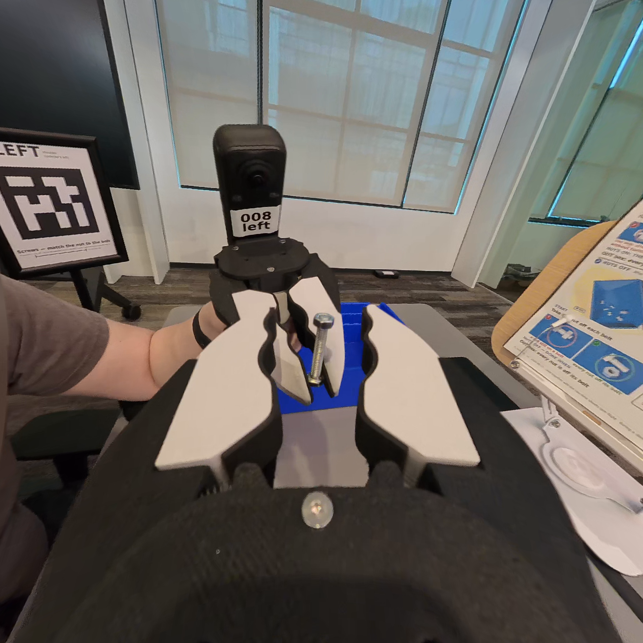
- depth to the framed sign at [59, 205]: 25.6 in
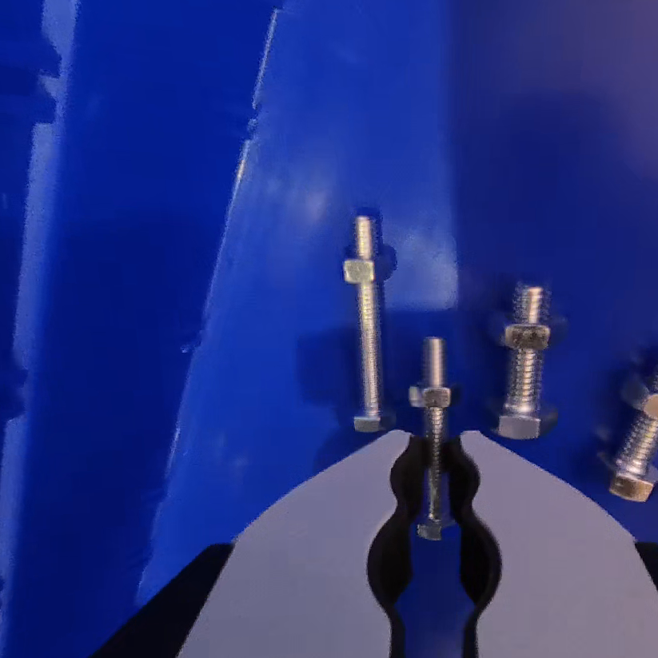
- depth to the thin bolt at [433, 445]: 5.1 in
